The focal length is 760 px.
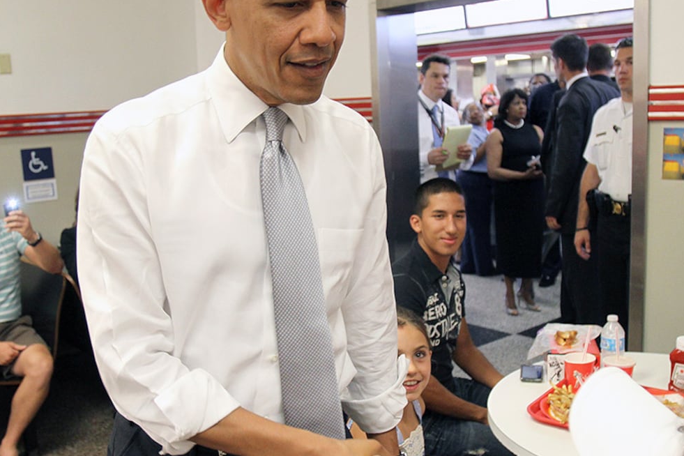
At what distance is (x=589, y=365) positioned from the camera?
2220mm

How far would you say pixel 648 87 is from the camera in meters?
3.25

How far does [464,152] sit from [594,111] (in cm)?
152

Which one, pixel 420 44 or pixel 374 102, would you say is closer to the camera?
pixel 374 102

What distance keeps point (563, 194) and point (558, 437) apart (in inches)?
112

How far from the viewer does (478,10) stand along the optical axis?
25.9 feet

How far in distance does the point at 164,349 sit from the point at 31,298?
3.51 meters

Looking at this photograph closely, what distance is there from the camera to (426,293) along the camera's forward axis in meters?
2.77

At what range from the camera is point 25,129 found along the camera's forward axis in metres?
4.97

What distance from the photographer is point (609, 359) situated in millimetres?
2420

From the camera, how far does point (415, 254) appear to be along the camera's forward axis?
2.89m

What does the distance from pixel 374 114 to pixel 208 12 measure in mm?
3240

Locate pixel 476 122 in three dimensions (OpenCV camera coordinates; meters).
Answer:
(1.42, -1.11, 8.01)

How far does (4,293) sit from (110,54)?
82.6 inches

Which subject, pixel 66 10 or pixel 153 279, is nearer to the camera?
pixel 153 279

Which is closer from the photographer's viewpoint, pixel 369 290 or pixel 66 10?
pixel 369 290

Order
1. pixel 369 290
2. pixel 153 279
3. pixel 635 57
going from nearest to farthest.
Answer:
pixel 153 279
pixel 369 290
pixel 635 57

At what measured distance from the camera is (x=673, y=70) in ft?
10.5

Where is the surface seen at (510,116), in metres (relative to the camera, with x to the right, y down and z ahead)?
(1.35, -0.89, 6.10)

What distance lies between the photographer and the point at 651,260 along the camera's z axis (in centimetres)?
336

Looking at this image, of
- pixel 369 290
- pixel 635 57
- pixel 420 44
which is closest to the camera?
pixel 369 290

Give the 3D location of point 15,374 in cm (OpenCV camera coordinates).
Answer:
(-161, 73, 376)

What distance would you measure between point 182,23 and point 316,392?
4.88 metres
